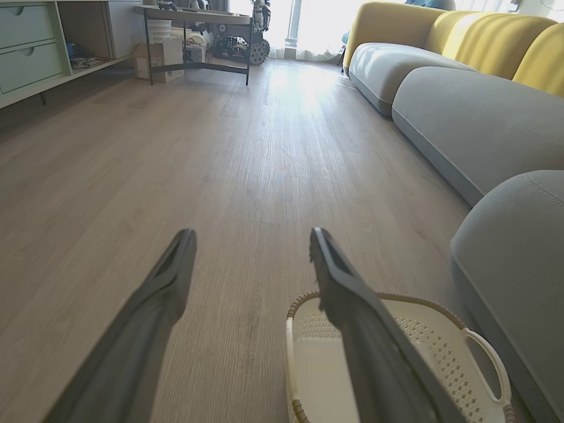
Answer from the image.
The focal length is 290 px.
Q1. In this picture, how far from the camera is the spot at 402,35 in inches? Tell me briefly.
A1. The spot at 402,35 sits 102.2 in from the camera.

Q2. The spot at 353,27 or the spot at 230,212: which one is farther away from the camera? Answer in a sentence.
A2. Ranking the spot at 353,27 and the spot at 230,212 by depth, the farther comes out as the spot at 353,27.

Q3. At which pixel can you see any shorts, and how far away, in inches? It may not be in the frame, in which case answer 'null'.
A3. null

